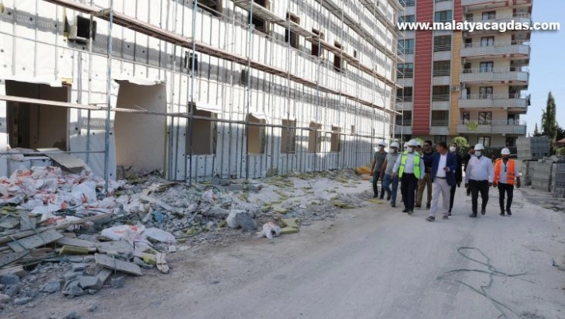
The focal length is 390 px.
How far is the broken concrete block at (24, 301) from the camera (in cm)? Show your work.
Edges: (12, 301), (33, 299)
Real size ~ 19.5 cm
Size in pixels = sqrt((33 - 12)**2 + (301 - 299)**2) = 21 px
Depth = focal length * real size / size in pixels = 390 * 19.5 / 21 = 362.1 cm
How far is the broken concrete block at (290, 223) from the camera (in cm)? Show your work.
Edges: (281, 221), (297, 221)
Real size ~ 30.1 cm
Size in pixels = 297 - 281 = 16 px
Depth = focal length * real size / size in pixels = 390 * 30.1 / 16 = 733.7 cm
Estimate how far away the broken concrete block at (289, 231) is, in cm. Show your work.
Edges: (280, 231), (299, 229)
Real size ~ 32.1 cm
Size in pixels = sqrt((299 - 280)**2 + (231 - 229)**2) = 19 px
Depth = focal length * real size / size in pixels = 390 * 32.1 / 19 = 658.9 cm
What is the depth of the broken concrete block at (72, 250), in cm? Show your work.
Edges: (60, 250), (89, 250)
Real size ~ 35.9 cm
Size in pixels = 89 - 60 = 29 px
Depth = focal length * real size / size in pixels = 390 * 35.9 / 29 = 482.8 cm
